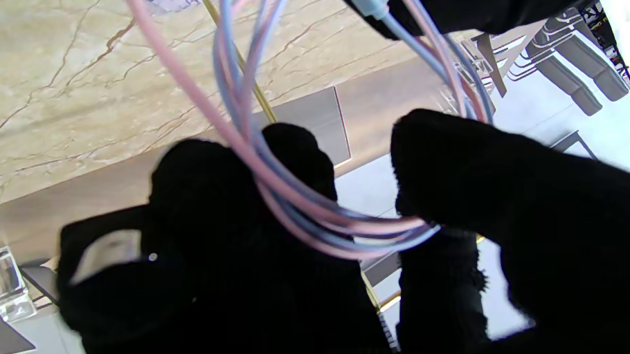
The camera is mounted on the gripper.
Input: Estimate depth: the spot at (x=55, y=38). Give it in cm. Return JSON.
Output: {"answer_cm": 26.2}
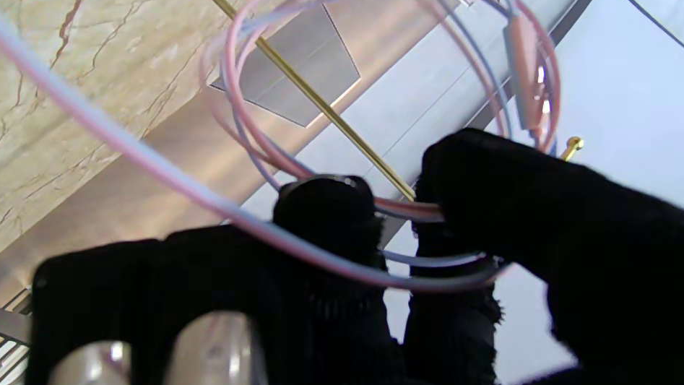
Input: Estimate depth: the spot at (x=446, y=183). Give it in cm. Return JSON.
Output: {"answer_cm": 8.5}
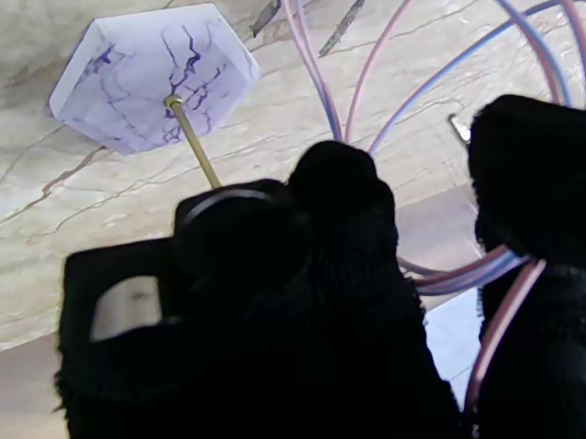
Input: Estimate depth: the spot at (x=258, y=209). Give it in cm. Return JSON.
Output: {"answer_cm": 8.6}
